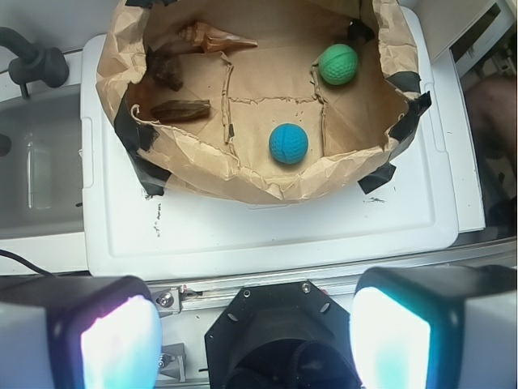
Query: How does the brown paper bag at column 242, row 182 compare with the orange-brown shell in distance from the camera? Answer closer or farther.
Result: closer
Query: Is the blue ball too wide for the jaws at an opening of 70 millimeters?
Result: nope
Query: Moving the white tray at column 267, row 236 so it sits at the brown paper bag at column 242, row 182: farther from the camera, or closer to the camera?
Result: closer
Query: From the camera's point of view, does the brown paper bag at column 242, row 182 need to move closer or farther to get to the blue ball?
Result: farther
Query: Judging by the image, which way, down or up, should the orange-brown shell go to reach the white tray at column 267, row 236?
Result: down
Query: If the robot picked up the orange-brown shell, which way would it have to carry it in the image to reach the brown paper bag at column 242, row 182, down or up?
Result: down
